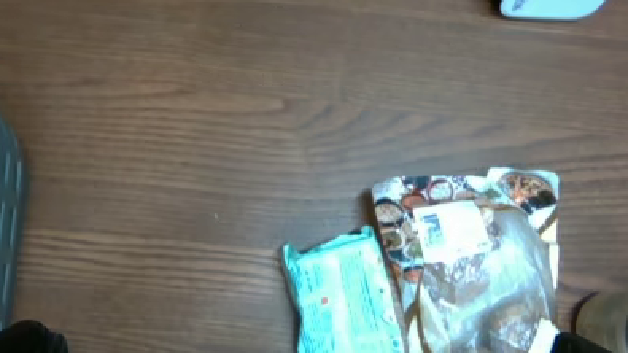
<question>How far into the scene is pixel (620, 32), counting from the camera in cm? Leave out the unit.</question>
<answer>47.5</answer>
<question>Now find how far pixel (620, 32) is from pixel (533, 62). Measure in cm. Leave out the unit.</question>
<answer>9.5</answer>
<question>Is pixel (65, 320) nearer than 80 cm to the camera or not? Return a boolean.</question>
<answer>True</answer>
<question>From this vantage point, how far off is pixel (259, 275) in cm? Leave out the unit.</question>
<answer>39.0</answer>
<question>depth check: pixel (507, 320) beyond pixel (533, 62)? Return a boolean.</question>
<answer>False</answer>
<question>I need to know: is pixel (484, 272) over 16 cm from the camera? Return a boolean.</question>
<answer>True</answer>
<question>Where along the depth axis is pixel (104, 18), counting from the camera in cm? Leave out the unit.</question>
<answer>42.5</answer>
